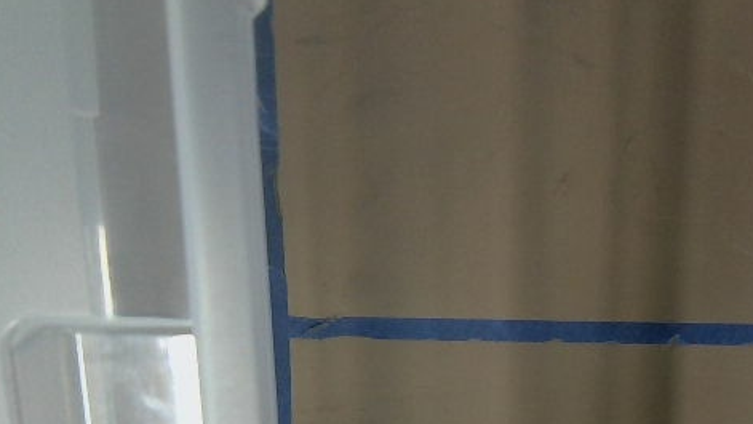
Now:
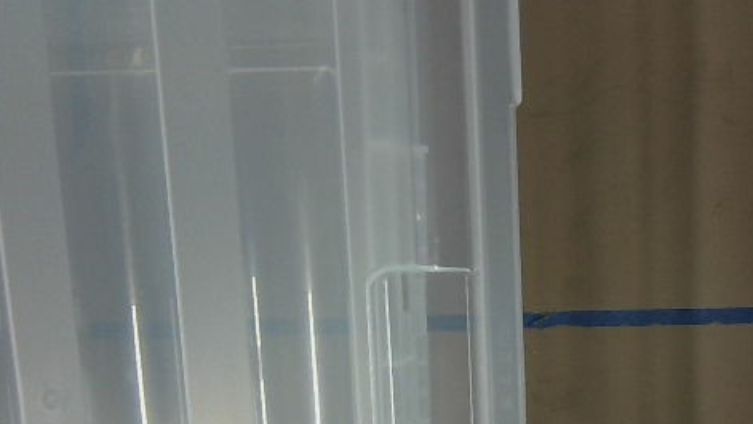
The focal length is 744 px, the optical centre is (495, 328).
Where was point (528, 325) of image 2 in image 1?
[298, 335]
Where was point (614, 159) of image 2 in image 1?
[418, 108]
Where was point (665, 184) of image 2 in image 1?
[491, 148]
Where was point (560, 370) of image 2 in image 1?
[347, 396]
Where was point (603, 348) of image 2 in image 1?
[405, 368]
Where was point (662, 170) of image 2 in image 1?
[486, 127]
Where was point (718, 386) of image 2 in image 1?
out of view
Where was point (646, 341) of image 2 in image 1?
[464, 362]
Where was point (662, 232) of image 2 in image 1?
[486, 215]
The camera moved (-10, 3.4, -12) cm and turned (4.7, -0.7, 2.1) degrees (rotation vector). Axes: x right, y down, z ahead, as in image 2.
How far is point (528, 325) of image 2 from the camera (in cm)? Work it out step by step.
Match in image 1: (298, 335)
Lens distortion: small
Corrected for the turn = (298, 335) rotated by (-4.7, 0.7, -2.1) degrees = (308, 403)
Disparity in x = 308 - 528 = -220 px
Pixels from centre = 308 - 495 = -187 px
Depth = (focal length × move right - pixels from centre × move ahead) / disparity = (744 × (-10) - (-187) × (-12)) / (-220) = (-7440 - 2244) / (-220) = -9684 / (-220) = 44.0 cm
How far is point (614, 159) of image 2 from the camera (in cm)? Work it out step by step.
Match in image 1: (418, 108)
Lens distortion: small
Corrected for the turn = (418, 108) rotated by (-4.7, 0.7, -2.1) degrees = (422, 176)
Disparity in x = 422 - 614 = -192 px
Pixels from centre = 422 - 495 = -73 px
Depth = (focal length × move right - pixels from centre × move ahead) / disparity = (744 × (-10) - (-73) × (-12)) / (-192) = (-7440 - 876) / (-192) = -8316 / (-192) = 43.3 cm
